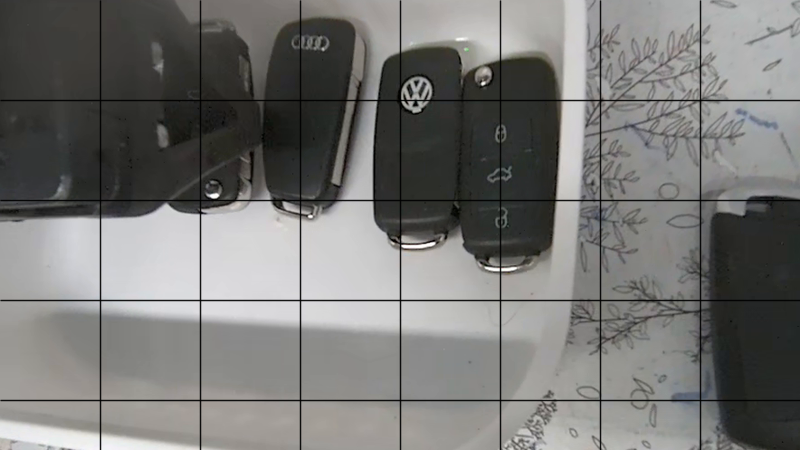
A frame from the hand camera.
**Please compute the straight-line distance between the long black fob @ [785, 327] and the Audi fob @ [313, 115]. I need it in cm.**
17.3

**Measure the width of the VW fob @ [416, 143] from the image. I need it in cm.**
3.1

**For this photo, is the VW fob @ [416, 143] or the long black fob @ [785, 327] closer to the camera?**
long black fob

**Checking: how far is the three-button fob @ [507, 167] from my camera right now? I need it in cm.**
20.5

